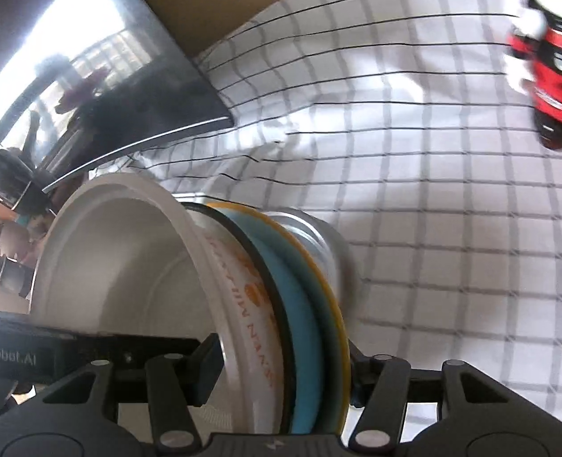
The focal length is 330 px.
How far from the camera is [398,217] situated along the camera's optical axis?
0.324 m

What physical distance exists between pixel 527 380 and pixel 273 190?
34.5 centimetres

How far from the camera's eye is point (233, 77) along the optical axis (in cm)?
43.4

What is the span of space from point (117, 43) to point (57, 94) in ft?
0.692

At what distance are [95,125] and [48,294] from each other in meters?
0.451

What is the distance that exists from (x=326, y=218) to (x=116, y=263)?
0.256 m

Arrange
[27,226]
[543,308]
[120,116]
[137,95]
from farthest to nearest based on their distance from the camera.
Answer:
[27,226]
[120,116]
[137,95]
[543,308]

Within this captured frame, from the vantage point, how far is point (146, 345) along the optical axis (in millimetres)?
119

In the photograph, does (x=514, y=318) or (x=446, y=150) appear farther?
(x=446, y=150)

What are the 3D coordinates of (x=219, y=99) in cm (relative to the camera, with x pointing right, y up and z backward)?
(-6.9, 14.9, -36.0)

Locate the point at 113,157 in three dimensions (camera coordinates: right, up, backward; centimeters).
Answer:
(-30.9, 13.8, -56.2)

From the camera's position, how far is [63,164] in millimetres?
643

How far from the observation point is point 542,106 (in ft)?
0.842

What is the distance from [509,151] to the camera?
0.963 feet

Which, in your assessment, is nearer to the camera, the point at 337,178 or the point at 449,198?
the point at 449,198

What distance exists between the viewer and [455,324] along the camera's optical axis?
0.246 m

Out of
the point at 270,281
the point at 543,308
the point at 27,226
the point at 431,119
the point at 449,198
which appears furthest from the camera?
the point at 27,226

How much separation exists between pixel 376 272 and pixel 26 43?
57.5 cm

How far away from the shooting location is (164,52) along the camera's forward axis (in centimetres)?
31.6

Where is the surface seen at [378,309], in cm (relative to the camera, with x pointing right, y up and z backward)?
(8.9, -7.1, -28.8)

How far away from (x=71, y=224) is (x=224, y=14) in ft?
1.253

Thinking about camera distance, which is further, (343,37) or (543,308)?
(343,37)

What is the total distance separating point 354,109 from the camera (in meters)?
0.374
